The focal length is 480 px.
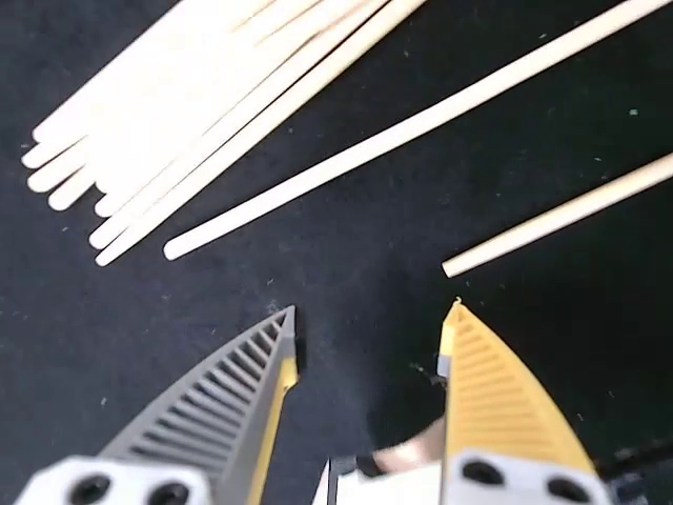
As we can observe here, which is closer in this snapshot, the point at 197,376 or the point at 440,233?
the point at 197,376

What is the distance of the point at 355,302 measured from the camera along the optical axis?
0.167 meters

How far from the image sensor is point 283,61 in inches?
5.30

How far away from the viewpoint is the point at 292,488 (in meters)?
0.202

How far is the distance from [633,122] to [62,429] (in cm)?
23.2

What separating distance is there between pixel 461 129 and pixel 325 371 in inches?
3.84

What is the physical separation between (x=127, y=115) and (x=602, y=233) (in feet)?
0.497

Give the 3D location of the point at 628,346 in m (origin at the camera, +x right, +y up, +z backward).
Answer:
(0.107, -0.035, -0.170)

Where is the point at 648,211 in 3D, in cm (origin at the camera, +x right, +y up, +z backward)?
(10.2, 1.1, -15.1)

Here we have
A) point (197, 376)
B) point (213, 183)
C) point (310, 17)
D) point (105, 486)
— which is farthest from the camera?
point (213, 183)

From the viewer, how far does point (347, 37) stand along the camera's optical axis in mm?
133

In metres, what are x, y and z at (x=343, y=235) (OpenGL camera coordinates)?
(0.006, 0.004, -0.157)

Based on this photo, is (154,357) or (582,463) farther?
(154,357)

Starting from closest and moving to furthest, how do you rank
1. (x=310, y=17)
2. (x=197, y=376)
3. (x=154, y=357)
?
1. (x=197, y=376)
2. (x=310, y=17)
3. (x=154, y=357)

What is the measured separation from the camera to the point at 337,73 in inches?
5.34

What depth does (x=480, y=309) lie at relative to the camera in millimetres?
167

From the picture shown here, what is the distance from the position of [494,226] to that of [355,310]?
0.178 feet

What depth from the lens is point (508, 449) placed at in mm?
80

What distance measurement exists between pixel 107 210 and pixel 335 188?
2.88 inches

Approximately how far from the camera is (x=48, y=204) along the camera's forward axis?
6.16 inches

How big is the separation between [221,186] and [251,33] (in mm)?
47

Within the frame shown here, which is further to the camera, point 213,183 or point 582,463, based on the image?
point 213,183

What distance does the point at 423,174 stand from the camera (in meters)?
0.149
